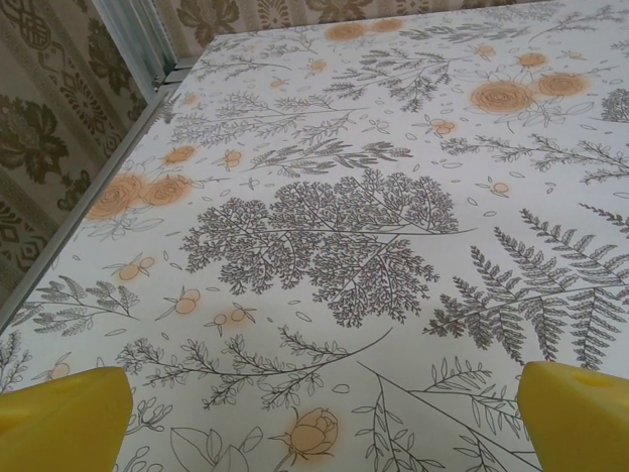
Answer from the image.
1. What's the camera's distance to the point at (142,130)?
I'd estimate 36 cm.
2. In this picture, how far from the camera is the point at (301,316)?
Approximately 19 cm.
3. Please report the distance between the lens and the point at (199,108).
About 34 cm.
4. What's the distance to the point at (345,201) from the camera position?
Estimated at 23 cm.
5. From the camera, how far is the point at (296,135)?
It's about 29 cm away.
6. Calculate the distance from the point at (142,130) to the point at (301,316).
~26 cm
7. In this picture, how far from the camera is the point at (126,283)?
The point at (126,283) sits about 22 cm away.
